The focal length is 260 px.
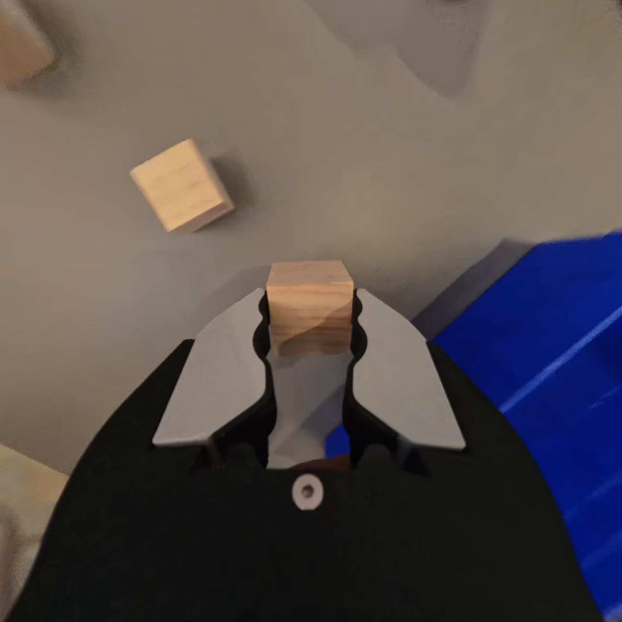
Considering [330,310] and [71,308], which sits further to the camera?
[71,308]

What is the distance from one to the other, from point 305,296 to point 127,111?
0.611 feet

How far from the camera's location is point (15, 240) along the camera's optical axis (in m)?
0.189

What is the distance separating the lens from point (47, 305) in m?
0.203

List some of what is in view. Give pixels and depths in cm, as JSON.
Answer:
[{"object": "blue bin", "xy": [538, 336], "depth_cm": 15.3}, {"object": "wooden cube", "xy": [309, 309], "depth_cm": 12.0}]

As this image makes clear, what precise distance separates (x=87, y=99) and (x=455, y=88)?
0.256 m

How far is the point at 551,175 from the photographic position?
0.212 meters

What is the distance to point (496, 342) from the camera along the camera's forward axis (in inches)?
6.88

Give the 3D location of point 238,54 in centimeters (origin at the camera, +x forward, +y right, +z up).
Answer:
(17.4, -4.8, 17.1)

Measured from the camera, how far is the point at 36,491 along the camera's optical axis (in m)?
0.305

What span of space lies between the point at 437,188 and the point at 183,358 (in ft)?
0.718

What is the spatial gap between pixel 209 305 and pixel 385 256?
0.494 ft

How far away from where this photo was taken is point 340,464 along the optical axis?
0.192 metres

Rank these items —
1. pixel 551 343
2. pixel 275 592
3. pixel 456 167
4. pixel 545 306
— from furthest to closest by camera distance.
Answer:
pixel 456 167 > pixel 545 306 > pixel 551 343 > pixel 275 592

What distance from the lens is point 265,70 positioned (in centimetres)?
17.8

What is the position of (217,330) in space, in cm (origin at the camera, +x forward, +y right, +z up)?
(9.6, -3.5, -0.7)

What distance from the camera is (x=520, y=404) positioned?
0.263m

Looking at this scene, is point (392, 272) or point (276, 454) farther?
point (276, 454)
